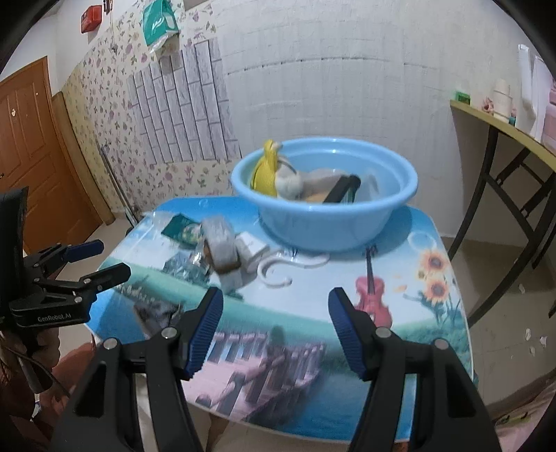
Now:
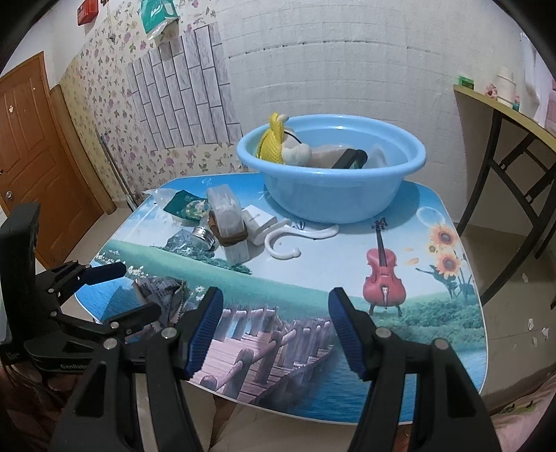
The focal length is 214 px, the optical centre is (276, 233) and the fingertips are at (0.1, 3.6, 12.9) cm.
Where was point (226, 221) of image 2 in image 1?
[220, 252]
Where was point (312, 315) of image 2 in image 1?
[301, 341]
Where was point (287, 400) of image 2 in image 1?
[276, 418]
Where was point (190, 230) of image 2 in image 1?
[187, 254]
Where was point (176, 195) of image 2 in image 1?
[173, 219]
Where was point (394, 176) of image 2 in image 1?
[386, 208]
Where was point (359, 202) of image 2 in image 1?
[351, 231]
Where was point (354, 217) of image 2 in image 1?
[346, 244]
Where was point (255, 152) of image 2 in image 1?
[249, 179]
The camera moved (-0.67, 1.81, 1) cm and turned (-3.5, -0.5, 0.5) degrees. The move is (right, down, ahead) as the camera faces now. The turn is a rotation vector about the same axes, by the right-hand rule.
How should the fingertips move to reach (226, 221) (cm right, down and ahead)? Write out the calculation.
In image 1: (220, 252)
Lens distortion: too large to triangulate
Depth: about 19.5 cm
Right of the camera = (x - centre x) * depth / focal length = (226 - 276) * 19.5 / 214 = -4.6 cm
Down from the camera = (y - centre y) * depth / focal length = (221 - 233) * 19.5 / 214 = -1.1 cm
Offset = (right, down, depth) - fingertips = (-4.6, -1.1, 19.5) - (0.1, 3.6, 12.9) = (-4.7, -4.7, 6.6) cm
Between the fingers? no
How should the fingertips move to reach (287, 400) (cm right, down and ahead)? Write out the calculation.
In image 1: (276, 418)
Lens distortion: too large to triangulate
Depth: about 12.6 cm
Right of the camera: about 0.9 cm
Down from the camera: about 12.7 cm
Offset = (right, down, depth) - fingertips = (0.9, 12.7, 12.6) - (0.1, 3.6, 12.9) = (0.8, 9.1, -0.3) cm
Between the fingers? no
